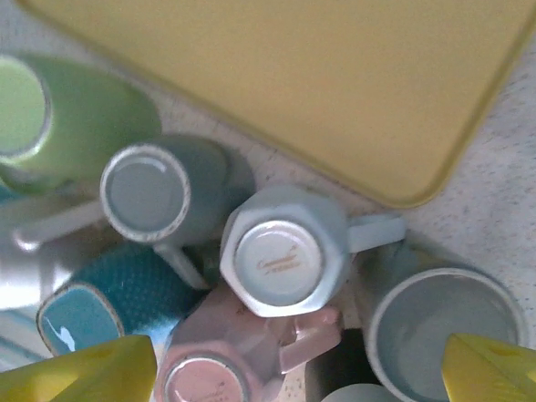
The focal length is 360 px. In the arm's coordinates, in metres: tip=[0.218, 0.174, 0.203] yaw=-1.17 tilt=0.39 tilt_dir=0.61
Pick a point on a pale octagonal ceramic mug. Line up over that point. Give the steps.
Pale octagonal ceramic mug: pixel (278, 255)
Where the gripper would land: (312, 275)
Gap right in the picture: about -0.016 m
Gap up in the picture: about 0.010 m
Picture right, in the arm's axes = (cos(yaw), sin(yaw)) = (cos(-1.17), sin(-1.17)) = (0.390, -0.921)
Picture up, in the arm's axes = (-sin(yaw), cos(yaw)) = (0.921, 0.390)
Move = gap right * picture right + gap up * picture up = -0.016 * (0.390, -0.921) + 0.010 * (0.921, 0.390) = (0.003, 0.019) m
Target = tip + move = (0.218, 0.174) + (0.003, 0.019) = (0.221, 0.193) m
Length of the move = sqrt(0.003^2 + 0.019^2) = 0.019 m
Lined up before the move (within 0.02 m)? 0.019 < 0.02, so yes
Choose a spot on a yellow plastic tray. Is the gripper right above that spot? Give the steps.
Yellow plastic tray: pixel (301, 79)
Where the gripper would land: (312, 275)
Gap right in the picture: about -0.011 m
Gap up in the picture: about 0.127 m
Picture right, in the arm's axes = (cos(yaw), sin(yaw)) = (cos(-1.17), sin(-1.17)) = (0.390, -0.921)
Picture up, in the arm's axes = (-sin(yaw), cos(yaw)) = (0.921, 0.390)
Move = gap right * picture right + gap up * picture up = -0.011 * (0.390, -0.921) + 0.127 * (0.921, 0.390) = (0.113, 0.060) m
Target = tip + move = (0.218, 0.174) + (0.113, 0.060) = (0.331, 0.234) m
Length of the move = sqrt(0.113^2 + 0.060^2) = 0.128 m
Lined up (within 0.02 m)? 0.128 >= 0.02, so no
